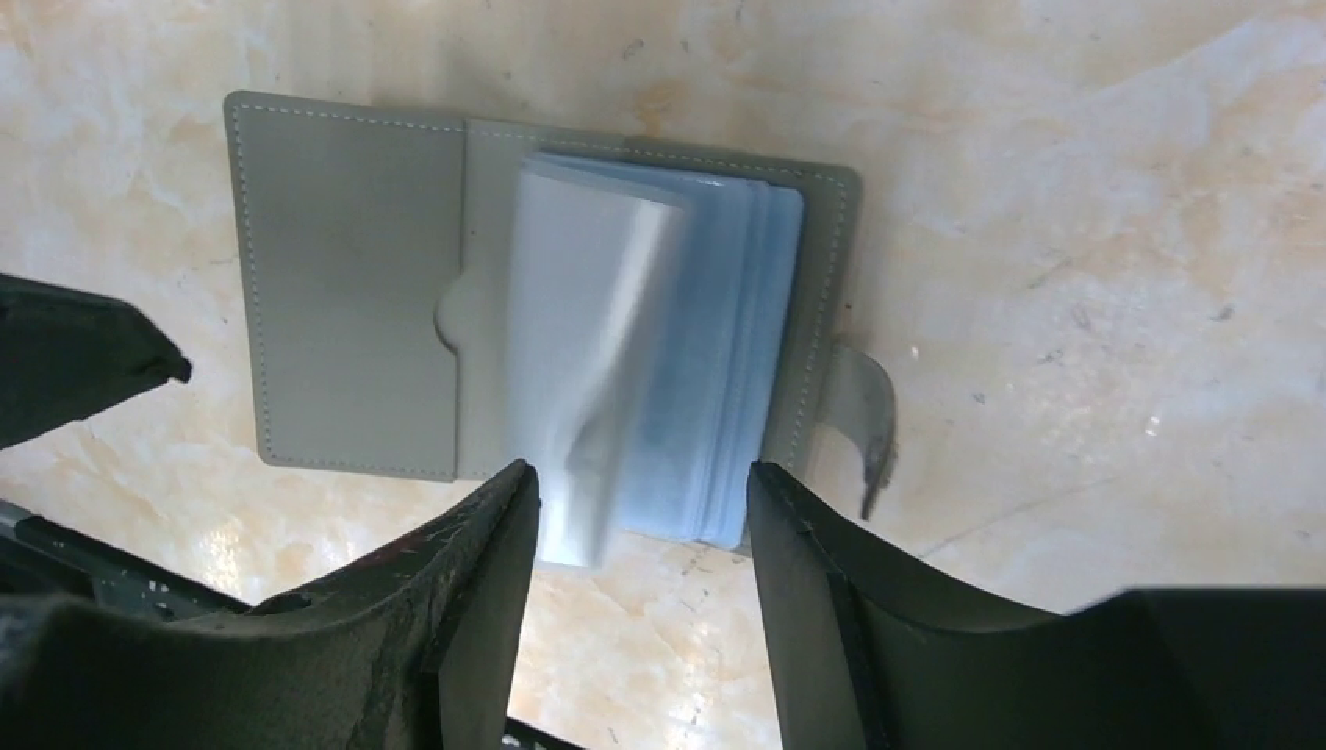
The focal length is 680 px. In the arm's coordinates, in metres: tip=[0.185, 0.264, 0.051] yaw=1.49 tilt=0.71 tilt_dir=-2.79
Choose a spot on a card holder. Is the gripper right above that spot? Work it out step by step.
Card holder: at (374, 188)
Going straight down, the gripper lands at: (680, 438)
Error right in the image: about -0.088 m
Error up in the image: about 0.062 m
Image right, in the arm's axes = (cos(yaw), sin(yaw)) = (cos(1.49), sin(1.49)) = (0.081, 0.997)
Image up, in the arm's axes = (-sin(yaw), cos(yaw)) = (-0.997, 0.081)
Move = error right * image right + error up * image up = -0.088 * (0.081, 0.997) + 0.062 * (-0.997, 0.081) = (-0.069, -0.083) m
Goal = tip + move = (0.185, 0.264) + (-0.069, -0.083) = (0.116, 0.181) m
Length of the move = sqrt((-0.069)^2 + (-0.083)^2) = 0.108 m
Lined up (within 0.02 m)? 0.108 >= 0.02, so no
